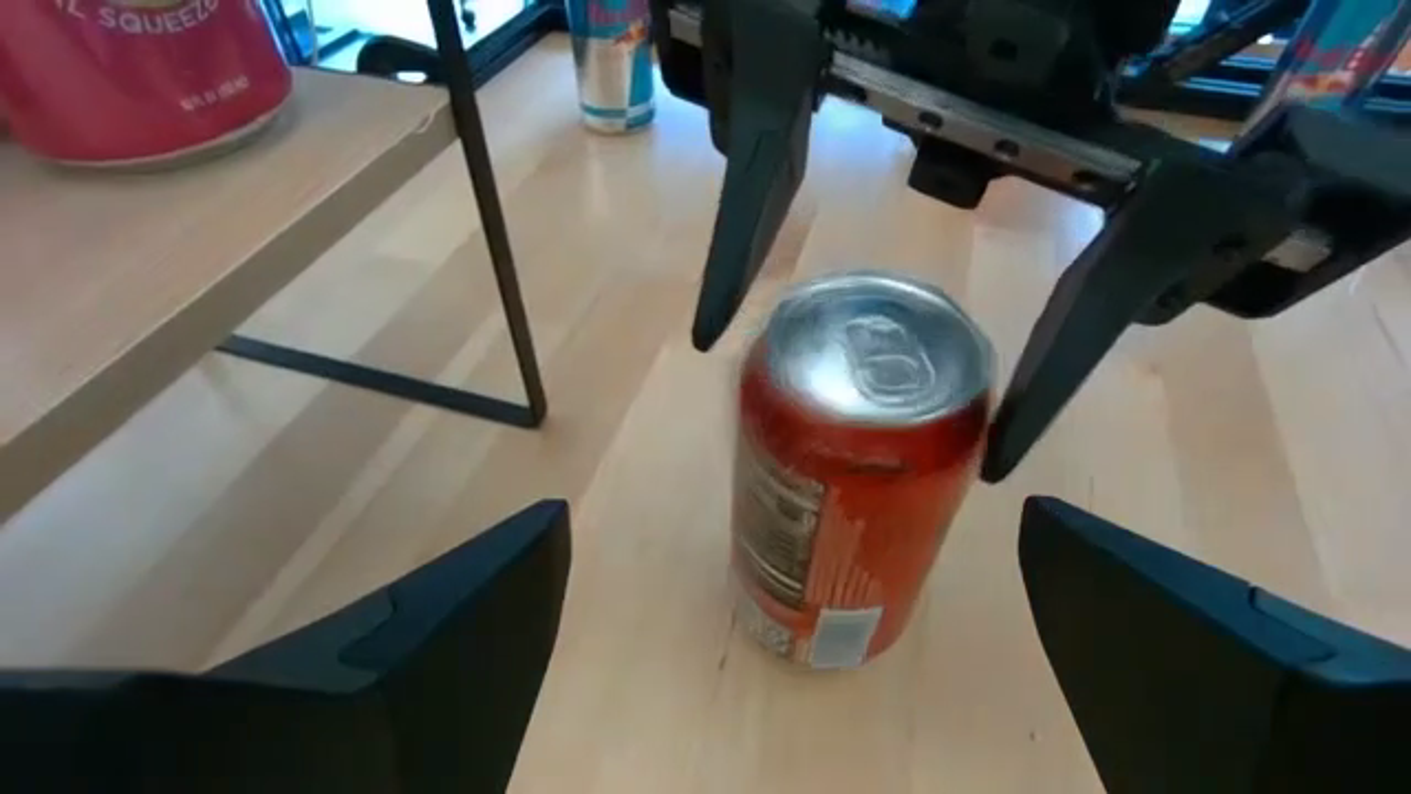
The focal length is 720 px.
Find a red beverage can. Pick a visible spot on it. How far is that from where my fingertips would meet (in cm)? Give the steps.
Where the fingertips would meet: pixel (778, 530), depth ≈ 11.0 cm
Red beverage can: pixel (869, 360), depth ≈ 15.9 cm
Ahead = object depth − fingertip depth = 15.9 − 11.0 = 4.9 cm
Right of the fingertips ≈ 2.5 cm
Down from the fingertips ≈ -2.9 cm
Total distance = √(ahead² + right² + down²) = √(4.9² + 2.5² + (-2.9)²) = 6.2 cm
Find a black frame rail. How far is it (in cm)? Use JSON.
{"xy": [349, 373], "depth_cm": 33.7}
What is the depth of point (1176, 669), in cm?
7.1
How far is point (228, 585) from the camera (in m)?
0.260
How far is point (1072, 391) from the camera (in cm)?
15.4
